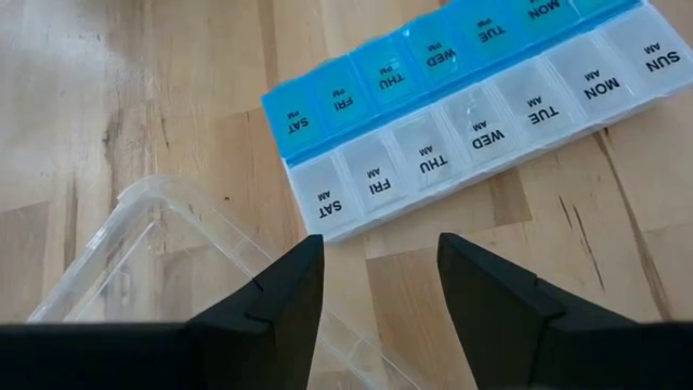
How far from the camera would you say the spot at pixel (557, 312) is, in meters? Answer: Approximately 0.061 m.
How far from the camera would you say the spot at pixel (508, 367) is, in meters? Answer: Approximately 0.069 m.
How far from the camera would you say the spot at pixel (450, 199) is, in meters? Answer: Approximately 0.191 m.
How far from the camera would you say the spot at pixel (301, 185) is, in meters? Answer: Approximately 0.176 m.
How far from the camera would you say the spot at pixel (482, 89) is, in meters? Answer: Approximately 0.167 m.
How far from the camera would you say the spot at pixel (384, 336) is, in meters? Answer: Approximately 0.180 m.
